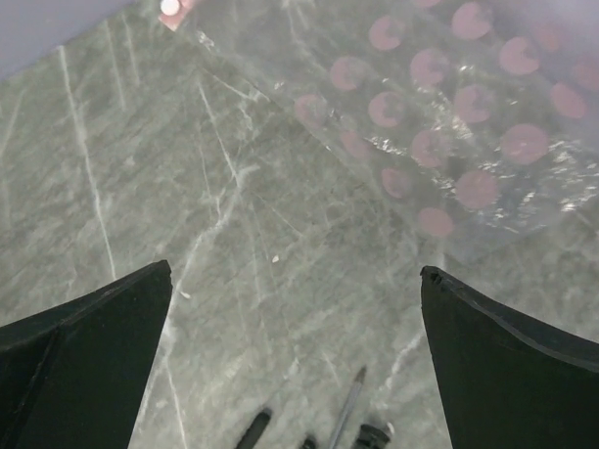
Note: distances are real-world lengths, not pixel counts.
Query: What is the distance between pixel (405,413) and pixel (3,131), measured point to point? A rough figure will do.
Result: 41 centimeters
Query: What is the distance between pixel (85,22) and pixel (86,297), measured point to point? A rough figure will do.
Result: 36 centimeters
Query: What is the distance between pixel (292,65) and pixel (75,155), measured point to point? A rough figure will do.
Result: 20 centimeters
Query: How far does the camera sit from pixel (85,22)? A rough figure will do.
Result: 38 centimeters
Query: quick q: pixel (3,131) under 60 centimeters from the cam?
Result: yes
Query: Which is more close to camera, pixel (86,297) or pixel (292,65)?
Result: pixel (86,297)
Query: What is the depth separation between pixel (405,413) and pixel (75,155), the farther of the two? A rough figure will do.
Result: 5 centimeters
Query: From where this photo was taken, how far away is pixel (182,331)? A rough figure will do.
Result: 34 centimeters
